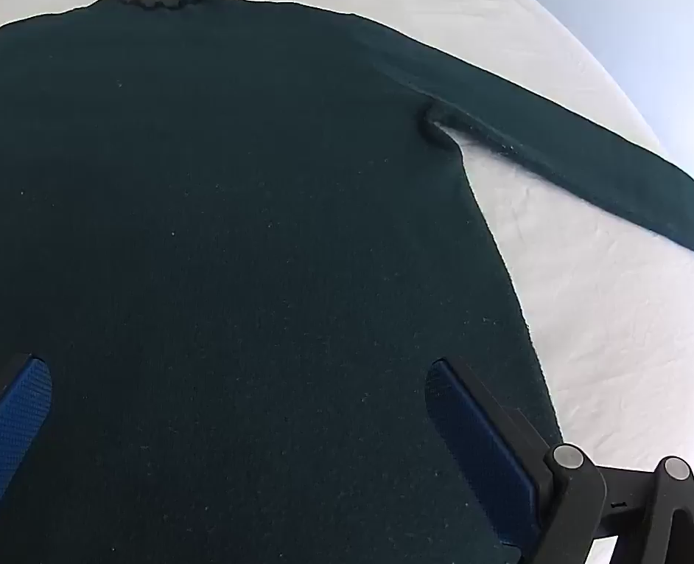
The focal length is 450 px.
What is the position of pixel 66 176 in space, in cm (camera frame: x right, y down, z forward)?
(-23.7, -8.7, 32.9)

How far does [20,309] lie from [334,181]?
0.927ft

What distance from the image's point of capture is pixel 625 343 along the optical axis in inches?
15.28

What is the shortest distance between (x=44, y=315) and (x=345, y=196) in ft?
0.868

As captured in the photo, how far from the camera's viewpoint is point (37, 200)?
0.310 metres

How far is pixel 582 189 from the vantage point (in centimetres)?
47.5

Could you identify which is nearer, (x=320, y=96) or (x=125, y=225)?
(x=125, y=225)

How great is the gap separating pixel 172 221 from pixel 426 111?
1.003 ft

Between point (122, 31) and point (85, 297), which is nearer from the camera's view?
point (85, 297)

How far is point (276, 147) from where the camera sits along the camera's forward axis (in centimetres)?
40.7

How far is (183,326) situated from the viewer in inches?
11.73

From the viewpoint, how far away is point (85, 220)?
313mm

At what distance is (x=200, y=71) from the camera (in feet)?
1.454

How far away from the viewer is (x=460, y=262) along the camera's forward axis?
387 millimetres

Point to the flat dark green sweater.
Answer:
(177, 225)

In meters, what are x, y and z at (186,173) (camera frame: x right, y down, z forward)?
(-0.135, -0.092, 0.364)

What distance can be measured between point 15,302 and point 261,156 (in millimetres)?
246
